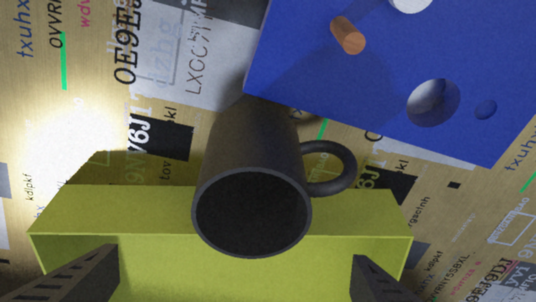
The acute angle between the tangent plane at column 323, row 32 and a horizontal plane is 0 degrees.
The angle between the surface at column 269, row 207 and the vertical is 0 degrees.
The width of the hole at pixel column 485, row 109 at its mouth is 16 millimeters.
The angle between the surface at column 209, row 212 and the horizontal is 90 degrees.
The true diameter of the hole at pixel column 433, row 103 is 39 millimeters.
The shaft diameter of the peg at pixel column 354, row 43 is 12 millimeters.
